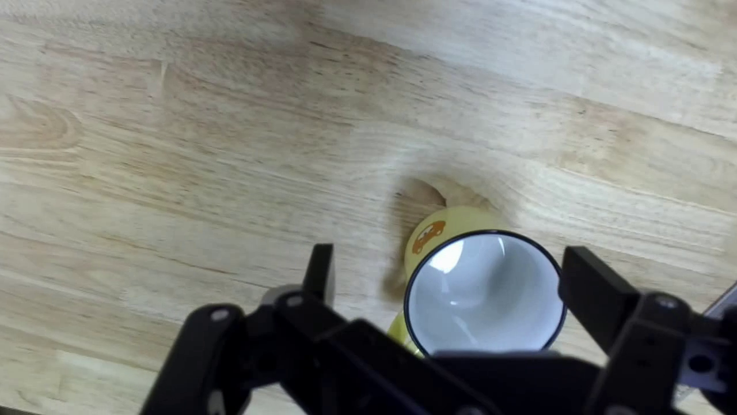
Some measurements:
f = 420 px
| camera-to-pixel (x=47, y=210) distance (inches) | 12.9 |
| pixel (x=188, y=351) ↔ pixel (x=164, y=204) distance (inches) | 10.3 |
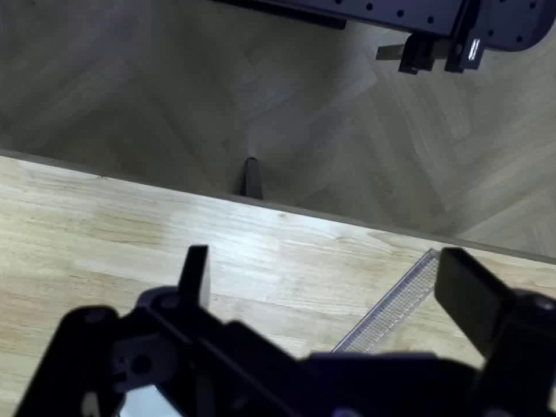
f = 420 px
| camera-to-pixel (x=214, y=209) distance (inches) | 21.3 |
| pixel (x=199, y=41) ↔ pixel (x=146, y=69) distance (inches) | 6.3 |
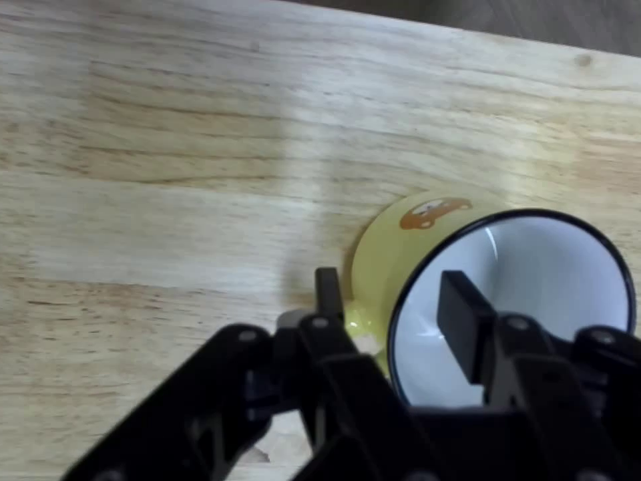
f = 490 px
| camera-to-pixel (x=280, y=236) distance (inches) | 9.6 |
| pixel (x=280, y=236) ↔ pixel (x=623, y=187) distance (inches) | 7.4 |
